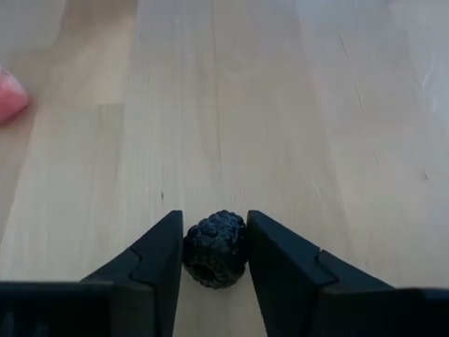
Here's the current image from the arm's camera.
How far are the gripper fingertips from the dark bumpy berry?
0.5 inches
